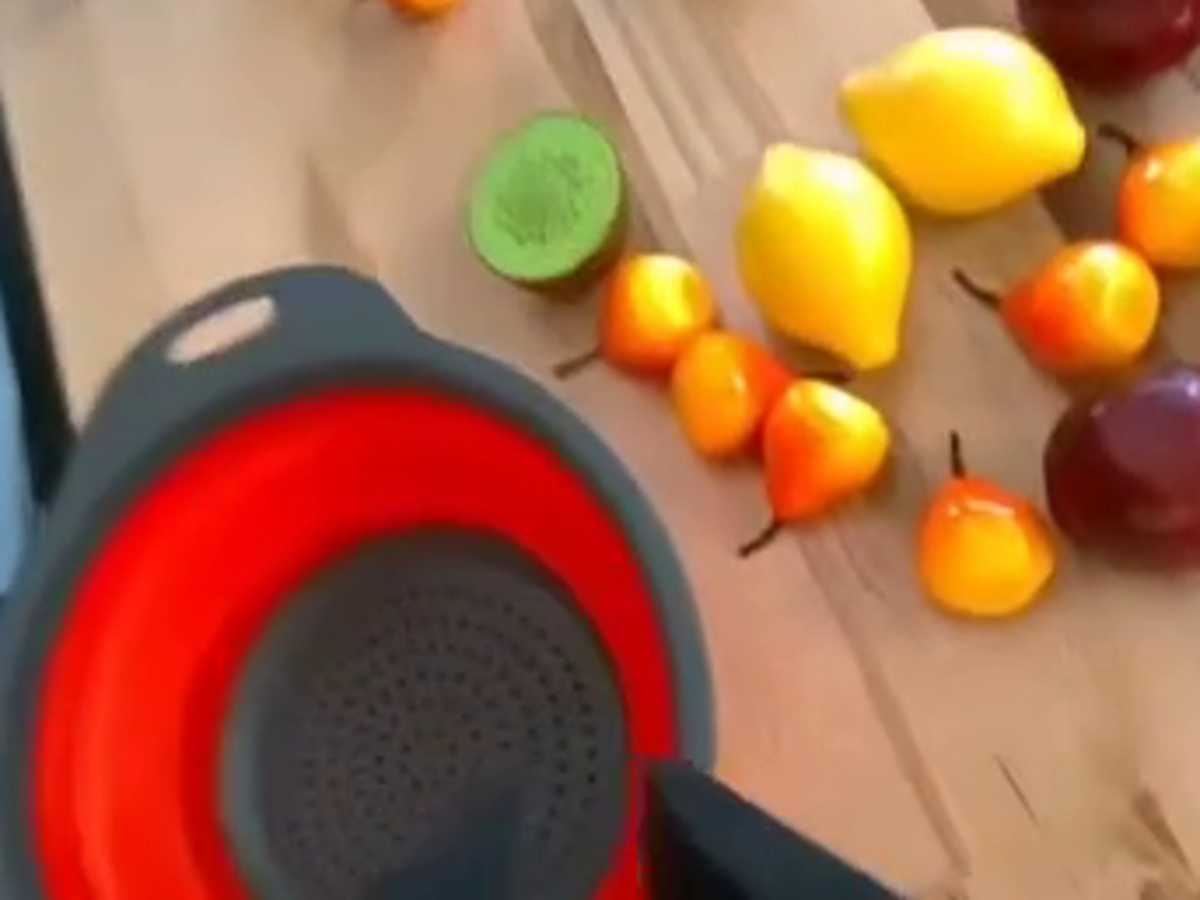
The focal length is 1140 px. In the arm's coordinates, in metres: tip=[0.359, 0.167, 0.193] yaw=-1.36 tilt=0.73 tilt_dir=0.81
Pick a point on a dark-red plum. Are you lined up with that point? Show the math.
Dark-red plum: at (1163, 464)
Where the gripper would land, going straight down: (899, 840)
Error right in the image ≈ 0.066 m
Error up in the image ≈ 0.077 m
Image right, in the arm's axes = (cos(yaw), sin(yaw)) = (cos(-1.36), sin(-1.36)) = (0.209, -0.978)
Image up, in the arm's axes = (-sin(yaw), cos(yaw)) = (0.978, 0.209)
Move = error right * image right + error up * image up = 0.066 * (0.209, -0.978) + 0.077 * (0.978, 0.209) = (0.089, -0.048) m
New position = tip + move = (0.359, 0.167) + (0.089, -0.048) = (0.448, 0.119) m
Length of the move = sqrt(0.089^2 + (-0.048)^2) = 0.101 m
Lined up (within 0.02 m)? 0.101 >= 0.02, so no
